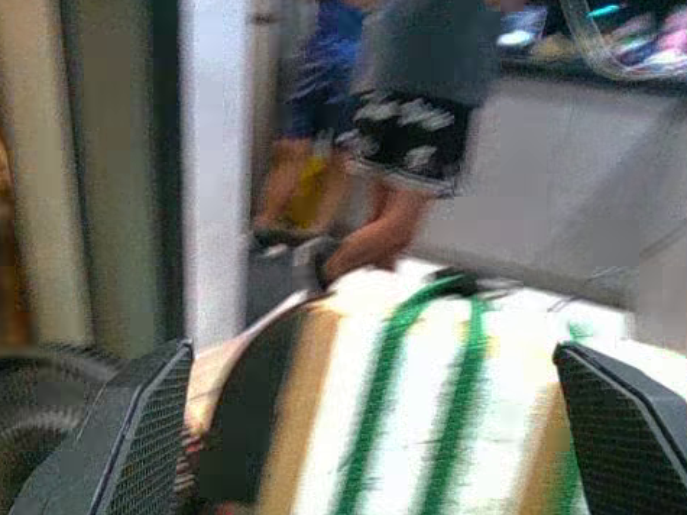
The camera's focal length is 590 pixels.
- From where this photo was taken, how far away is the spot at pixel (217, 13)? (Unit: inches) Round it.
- 40 in.
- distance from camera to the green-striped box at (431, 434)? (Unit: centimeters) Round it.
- 28 cm.
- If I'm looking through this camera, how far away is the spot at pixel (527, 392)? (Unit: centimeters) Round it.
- 27 cm.
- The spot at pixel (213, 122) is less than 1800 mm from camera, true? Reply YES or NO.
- YES.
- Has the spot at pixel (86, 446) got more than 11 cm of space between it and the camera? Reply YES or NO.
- NO.
